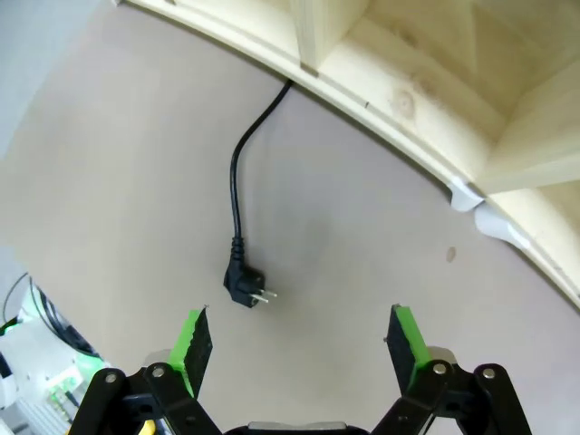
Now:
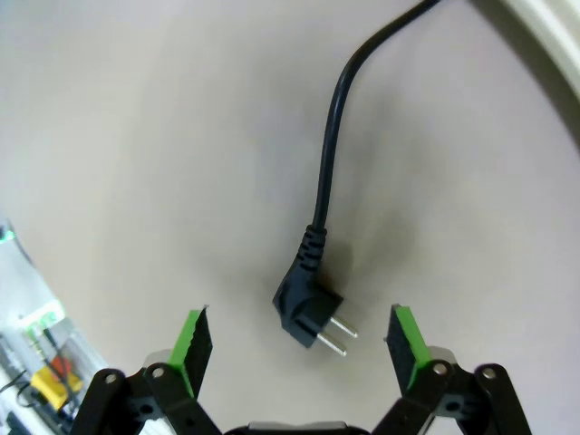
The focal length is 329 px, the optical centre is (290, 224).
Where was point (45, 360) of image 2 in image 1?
[69, 420]
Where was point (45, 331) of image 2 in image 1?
[67, 394]
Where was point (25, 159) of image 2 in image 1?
[52, 240]
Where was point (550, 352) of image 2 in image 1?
[426, 279]
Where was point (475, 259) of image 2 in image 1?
[334, 230]
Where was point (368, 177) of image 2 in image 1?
[258, 202]
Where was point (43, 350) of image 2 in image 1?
[66, 411]
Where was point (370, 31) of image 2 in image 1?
[243, 125]
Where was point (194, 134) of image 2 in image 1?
[164, 202]
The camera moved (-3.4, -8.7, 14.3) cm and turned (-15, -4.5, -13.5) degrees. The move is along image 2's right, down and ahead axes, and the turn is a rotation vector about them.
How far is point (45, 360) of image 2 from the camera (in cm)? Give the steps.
In image 1: (69, 420)
Lens distortion: too large to triangulate
Depth: about 41.0 cm
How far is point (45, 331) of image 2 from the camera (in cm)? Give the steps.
In image 1: (67, 394)
Lens distortion: too large to triangulate
Depth: about 41.1 cm
